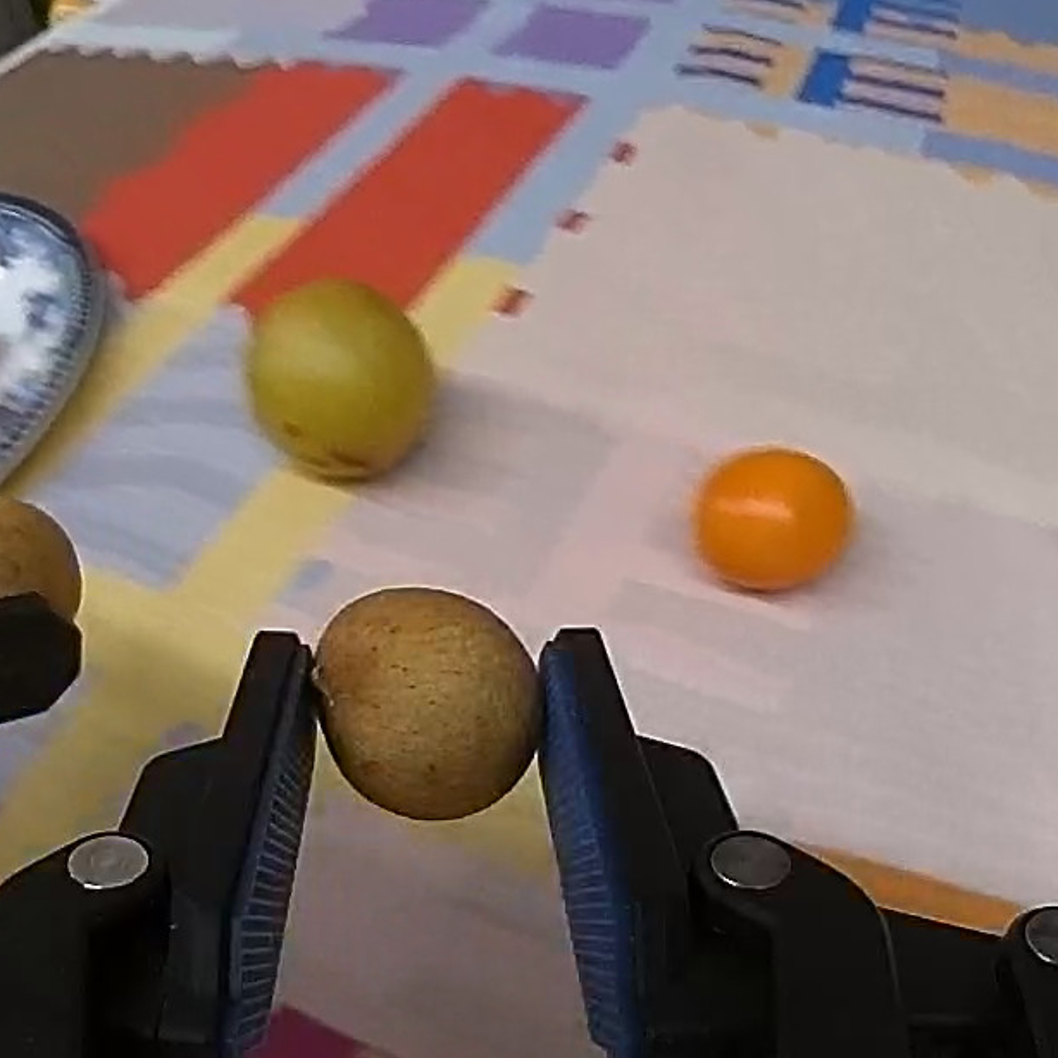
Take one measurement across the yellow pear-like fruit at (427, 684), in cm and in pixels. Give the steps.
Actual size ≈ 2.6 cm
Opposite edges: (427, 590), (427, 819)
Apparent size = 819 - 590 = 229 px
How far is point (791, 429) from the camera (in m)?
0.27
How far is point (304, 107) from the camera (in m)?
0.45
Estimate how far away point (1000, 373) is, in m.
0.28
